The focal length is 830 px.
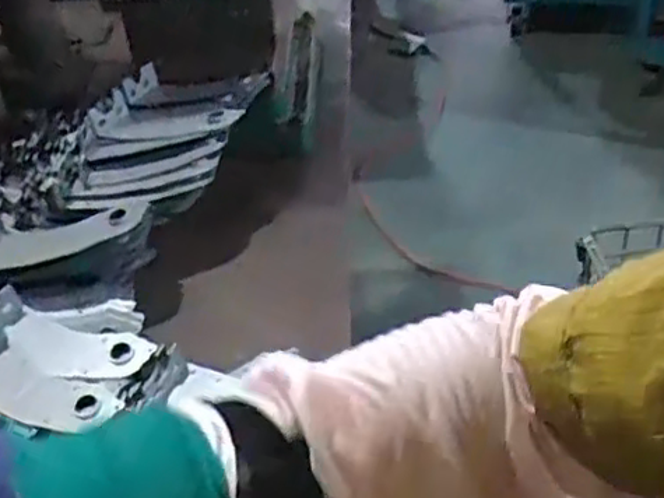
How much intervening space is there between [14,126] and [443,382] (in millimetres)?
1046

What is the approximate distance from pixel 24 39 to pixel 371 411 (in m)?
1.036

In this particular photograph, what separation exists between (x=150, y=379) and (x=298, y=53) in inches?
27.04

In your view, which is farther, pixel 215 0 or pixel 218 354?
pixel 215 0

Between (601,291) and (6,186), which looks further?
(6,186)

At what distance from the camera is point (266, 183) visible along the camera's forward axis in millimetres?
1116

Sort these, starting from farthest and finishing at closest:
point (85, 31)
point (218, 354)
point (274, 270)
point (85, 31), point (274, 270), point (218, 354)

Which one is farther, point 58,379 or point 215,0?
point 215,0

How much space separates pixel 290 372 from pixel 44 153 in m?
0.812

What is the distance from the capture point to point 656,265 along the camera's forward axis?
313 millimetres

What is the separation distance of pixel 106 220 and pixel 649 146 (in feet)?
5.918

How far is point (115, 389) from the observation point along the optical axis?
818 millimetres

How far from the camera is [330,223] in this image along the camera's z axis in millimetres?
1202

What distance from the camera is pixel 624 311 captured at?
0.311 metres

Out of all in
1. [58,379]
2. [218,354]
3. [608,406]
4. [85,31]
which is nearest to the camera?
[608,406]

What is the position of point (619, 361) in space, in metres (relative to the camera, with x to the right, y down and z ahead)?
(0.106, 0.042, 0.304)

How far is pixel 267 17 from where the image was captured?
1.203 m

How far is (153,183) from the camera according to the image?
3.189ft

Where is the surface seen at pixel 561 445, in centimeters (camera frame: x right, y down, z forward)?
(9.6, 8.2, 34.5)

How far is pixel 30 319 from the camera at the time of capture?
887mm

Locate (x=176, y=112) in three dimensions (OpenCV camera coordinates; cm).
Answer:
(-19.6, -17.2, 106.1)

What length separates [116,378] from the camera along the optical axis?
0.827 meters

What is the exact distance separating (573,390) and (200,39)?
3.429 feet
